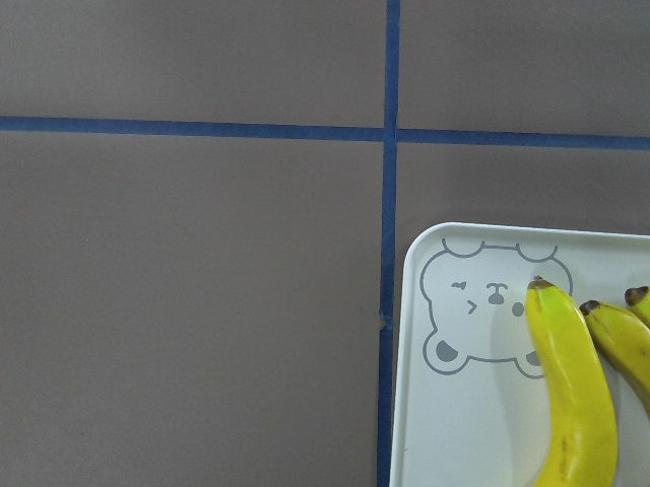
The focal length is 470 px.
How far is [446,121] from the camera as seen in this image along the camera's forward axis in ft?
1.13

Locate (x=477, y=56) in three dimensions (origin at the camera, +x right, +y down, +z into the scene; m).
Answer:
(0.111, -0.139, 0.345)

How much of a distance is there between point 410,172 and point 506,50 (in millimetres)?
115

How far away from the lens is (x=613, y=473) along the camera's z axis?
31.3cm

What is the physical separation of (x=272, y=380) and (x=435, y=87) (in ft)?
0.80

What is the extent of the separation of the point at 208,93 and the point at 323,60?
3.36 inches

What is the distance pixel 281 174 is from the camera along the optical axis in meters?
0.34

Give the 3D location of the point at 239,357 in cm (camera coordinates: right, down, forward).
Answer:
(-6.2, 8.0, 33.9)

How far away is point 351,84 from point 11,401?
1.084ft

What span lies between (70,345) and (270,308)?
0.14 m

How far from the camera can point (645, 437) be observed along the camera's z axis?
35.4 cm

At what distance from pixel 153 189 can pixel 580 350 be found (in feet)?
1.03

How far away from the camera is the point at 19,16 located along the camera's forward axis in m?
0.33

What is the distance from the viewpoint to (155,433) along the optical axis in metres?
0.34

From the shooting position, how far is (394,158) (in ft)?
1.12

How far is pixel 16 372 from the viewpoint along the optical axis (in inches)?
13.06

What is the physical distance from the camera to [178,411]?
33.7cm

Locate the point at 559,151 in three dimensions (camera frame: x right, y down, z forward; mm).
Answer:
(172, -70, 349)
